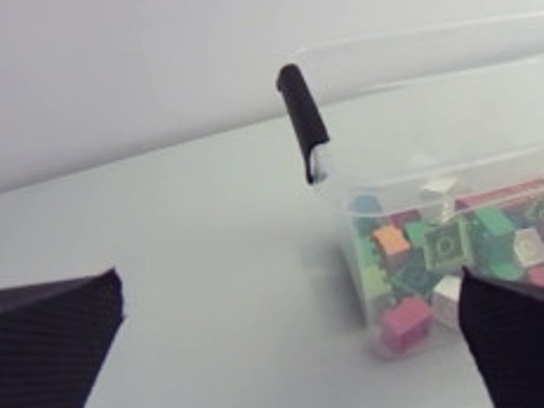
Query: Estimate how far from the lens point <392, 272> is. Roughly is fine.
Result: The camera is 12 in from point <392, 272>.
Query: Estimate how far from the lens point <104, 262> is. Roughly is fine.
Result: The camera is 20 in from point <104, 262>.
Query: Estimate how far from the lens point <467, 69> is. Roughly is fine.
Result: The camera is 15 in from point <467, 69>.
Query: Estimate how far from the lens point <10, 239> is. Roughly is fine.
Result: The camera is 22 in from point <10, 239>.
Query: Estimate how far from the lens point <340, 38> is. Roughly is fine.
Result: The camera is 26 in from point <340, 38>.
